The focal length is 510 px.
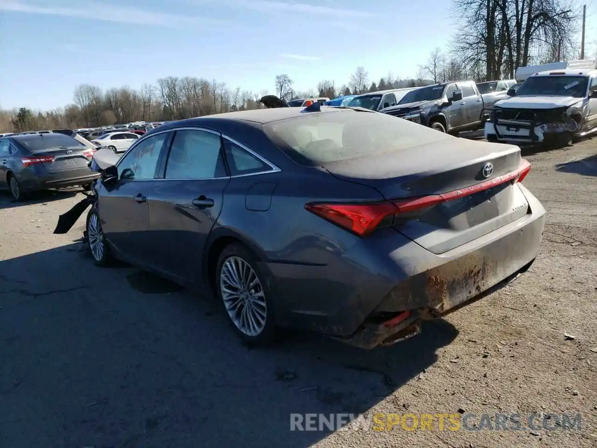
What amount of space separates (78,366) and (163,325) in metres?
0.78

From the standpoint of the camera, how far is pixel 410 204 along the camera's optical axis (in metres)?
2.84

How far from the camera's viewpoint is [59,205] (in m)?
10.9

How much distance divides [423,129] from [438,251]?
1626 mm

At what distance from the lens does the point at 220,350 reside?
12.3 feet

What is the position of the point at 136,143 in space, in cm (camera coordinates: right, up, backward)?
(-166, 82, -521)

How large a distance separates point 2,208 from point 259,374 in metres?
10.0

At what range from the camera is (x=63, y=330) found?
429cm

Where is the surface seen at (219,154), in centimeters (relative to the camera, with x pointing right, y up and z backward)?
(-61, 54, -391)

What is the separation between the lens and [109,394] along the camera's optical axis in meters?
3.24

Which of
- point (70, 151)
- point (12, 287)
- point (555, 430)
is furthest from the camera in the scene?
point (70, 151)

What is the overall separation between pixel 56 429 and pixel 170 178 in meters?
2.19

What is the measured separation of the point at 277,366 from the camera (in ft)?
11.3

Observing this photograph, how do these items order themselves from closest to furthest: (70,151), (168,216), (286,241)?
(286,241) → (168,216) → (70,151)

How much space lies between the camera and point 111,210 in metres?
5.43

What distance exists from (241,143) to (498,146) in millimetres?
1844

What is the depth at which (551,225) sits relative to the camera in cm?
593

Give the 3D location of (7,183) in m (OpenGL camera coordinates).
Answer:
(-7.01, 0.97, -12.23)

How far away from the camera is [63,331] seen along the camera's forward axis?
4.27 metres

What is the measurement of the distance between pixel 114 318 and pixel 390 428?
2.75 metres

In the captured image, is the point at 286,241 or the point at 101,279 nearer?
the point at 286,241

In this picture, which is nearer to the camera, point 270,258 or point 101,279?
point 270,258

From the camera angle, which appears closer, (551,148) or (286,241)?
(286,241)
